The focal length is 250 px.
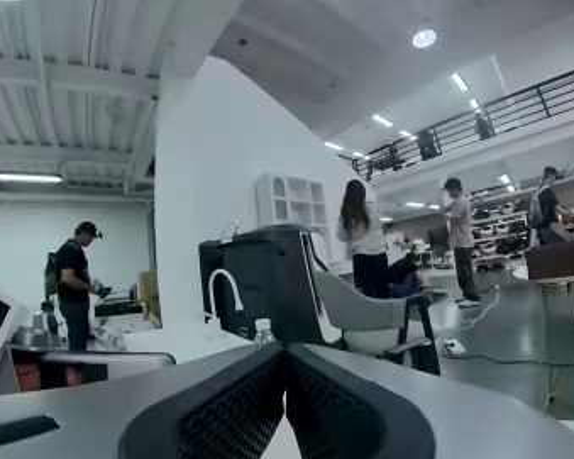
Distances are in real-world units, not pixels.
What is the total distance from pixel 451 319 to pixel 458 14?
5490 mm

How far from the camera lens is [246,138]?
9.675 feet

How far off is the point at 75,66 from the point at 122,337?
2.175 m

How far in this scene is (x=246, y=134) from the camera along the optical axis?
296.2 cm

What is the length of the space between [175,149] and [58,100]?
1.676 metres

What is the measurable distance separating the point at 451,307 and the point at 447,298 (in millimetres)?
569

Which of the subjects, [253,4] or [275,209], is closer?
[275,209]

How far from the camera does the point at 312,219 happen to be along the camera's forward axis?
10.590ft

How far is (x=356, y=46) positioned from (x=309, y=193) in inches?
152.53

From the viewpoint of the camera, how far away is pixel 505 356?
1.282 m

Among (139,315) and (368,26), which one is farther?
(368,26)

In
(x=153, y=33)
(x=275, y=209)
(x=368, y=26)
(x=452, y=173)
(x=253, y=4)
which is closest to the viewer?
(x=153, y=33)

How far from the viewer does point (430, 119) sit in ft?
17.672

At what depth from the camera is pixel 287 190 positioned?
3.026 m

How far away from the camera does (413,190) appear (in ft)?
18.638

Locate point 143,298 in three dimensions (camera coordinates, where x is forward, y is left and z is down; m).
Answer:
(2.189, 1.343, 0.660)

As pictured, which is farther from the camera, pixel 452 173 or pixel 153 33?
pixel 452 173

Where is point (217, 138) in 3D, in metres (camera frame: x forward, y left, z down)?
(2.677, 0.768, -1.007)

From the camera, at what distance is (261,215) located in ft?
9.542

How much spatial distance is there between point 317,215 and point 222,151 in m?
1.438

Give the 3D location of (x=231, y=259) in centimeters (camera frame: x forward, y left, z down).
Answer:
(160.9, 35.5, 19.6)

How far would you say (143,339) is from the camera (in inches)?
46.16

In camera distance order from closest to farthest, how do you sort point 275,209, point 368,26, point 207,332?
point 207,332 < point 275,209 < point 368,26
